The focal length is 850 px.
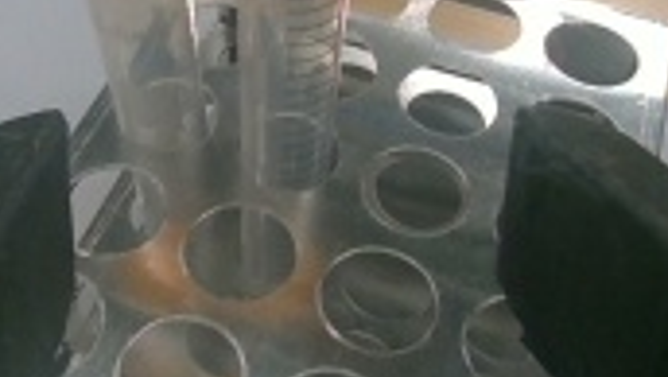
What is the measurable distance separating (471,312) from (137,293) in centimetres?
5.3

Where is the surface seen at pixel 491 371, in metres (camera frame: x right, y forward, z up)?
(0.023, 0.130, -0.027)

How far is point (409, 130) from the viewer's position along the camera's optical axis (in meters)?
0.158

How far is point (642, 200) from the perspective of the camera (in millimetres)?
84

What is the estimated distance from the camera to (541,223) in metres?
0.099

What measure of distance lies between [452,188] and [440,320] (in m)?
0.026

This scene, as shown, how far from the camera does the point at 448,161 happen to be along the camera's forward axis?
0.507ft

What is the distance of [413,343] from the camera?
132 mm

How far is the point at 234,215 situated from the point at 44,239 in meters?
0.057

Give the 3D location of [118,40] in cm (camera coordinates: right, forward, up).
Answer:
(-3.4, 12.9, 2.3)

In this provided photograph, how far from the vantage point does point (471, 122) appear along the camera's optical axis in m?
0.161

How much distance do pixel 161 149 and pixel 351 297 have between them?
0.141ft

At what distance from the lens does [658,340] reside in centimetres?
8.0

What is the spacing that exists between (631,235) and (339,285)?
6.1 cm

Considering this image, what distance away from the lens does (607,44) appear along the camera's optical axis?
0.586 ft

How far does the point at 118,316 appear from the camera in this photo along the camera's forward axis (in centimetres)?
12.9

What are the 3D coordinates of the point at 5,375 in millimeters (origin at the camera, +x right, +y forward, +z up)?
(-31, 76, -18)

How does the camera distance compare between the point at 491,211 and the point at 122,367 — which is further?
the point at 491,211

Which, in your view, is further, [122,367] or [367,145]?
[367,145]
